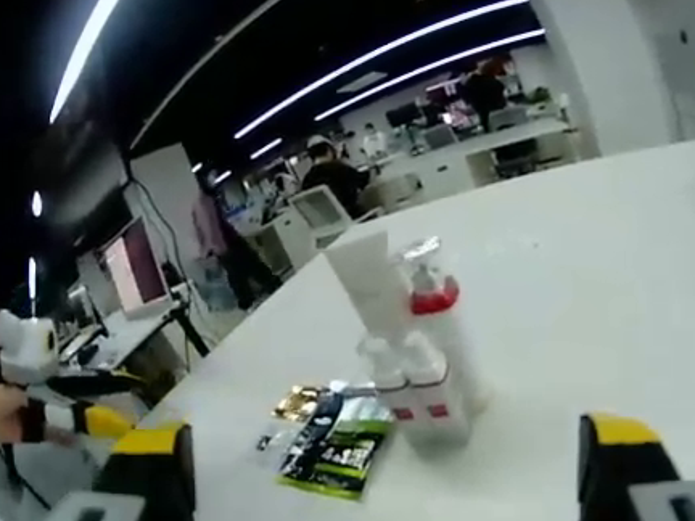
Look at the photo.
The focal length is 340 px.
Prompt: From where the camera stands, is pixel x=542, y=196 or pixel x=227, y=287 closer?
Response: pixel x=542, y=196

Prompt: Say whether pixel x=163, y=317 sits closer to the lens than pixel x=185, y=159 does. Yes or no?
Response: Yes

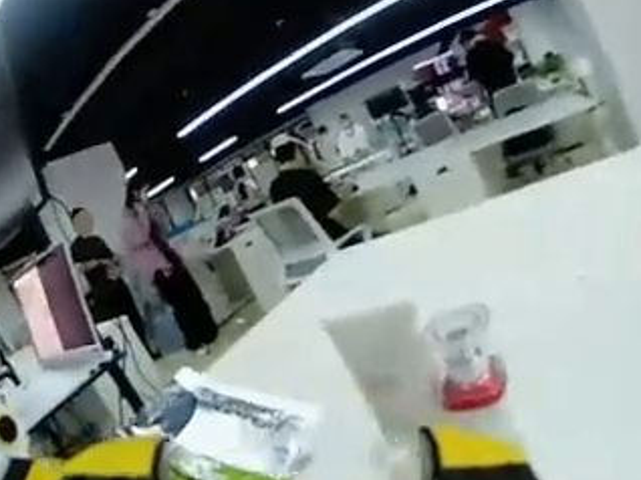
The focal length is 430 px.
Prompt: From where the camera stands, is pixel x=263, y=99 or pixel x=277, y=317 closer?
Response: pixel x=277, y=317

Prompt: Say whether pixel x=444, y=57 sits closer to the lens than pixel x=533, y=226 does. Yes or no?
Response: No

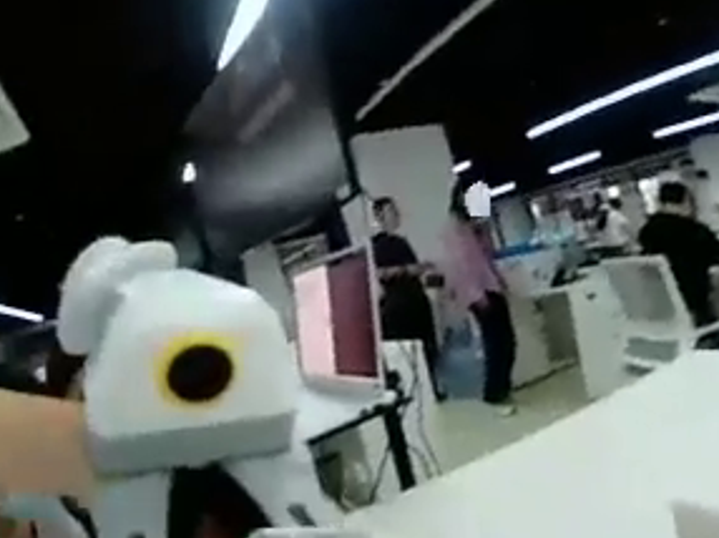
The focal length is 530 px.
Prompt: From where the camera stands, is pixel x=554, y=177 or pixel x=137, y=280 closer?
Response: pixel x=137, y=280

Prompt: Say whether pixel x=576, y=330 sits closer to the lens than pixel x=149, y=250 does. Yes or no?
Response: No

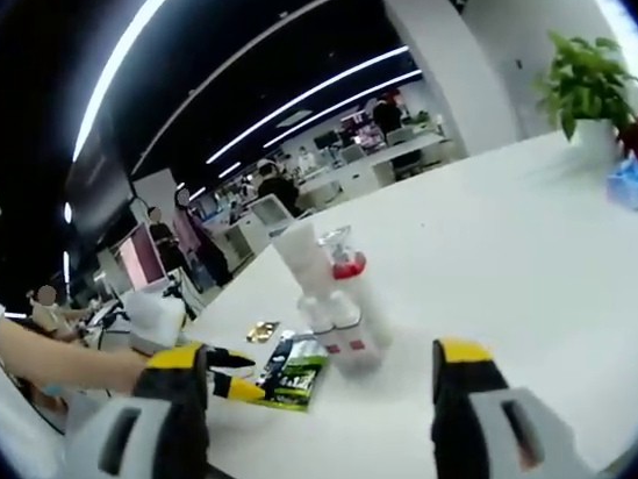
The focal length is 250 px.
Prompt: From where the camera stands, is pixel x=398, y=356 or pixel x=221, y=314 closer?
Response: pixel x=398, y=356

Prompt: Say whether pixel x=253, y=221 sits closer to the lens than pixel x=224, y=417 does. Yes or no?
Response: No

